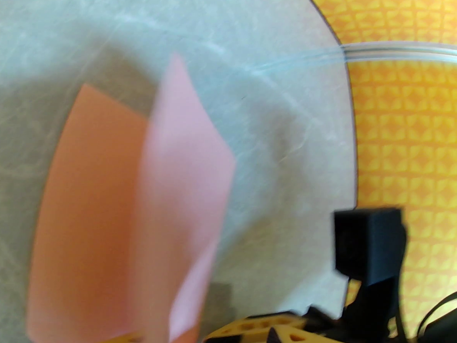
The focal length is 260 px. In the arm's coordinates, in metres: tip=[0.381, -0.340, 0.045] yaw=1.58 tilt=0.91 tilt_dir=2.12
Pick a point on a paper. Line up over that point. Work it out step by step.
Paper: pixel (136, 197)
Where the gripper would land: (146, 301)
Offset right in the picture ≈ -0.004 m
Offset up in the picture ≈ 0.048 m
Picture right, in the arm's axes = (cos(yaw), sin(yaw)) = (cos(1.58), sin(1.58)) = (-0.009, 1.000)
Picture up, in the arm's axes = (-sin(yaw), cos(yaw)) = (-1.000, -0.009)
Move = offset right * picture right + offset up * picture up = -0.004 * (-0.009, 1.000) + 0.048 * (-1.000, -0.009) = (-0.048, -0.004) m
Goal = tip + move = (0.381, -0.340) + (-0.048, -0.004) = (0.333, -0.344) m
Distance to move = sqrt((-0.048)^2 + (-0.004)^2) = 0.048 m
Lined up already (within 0.02 m)? 0.048 >= 0.02, so no
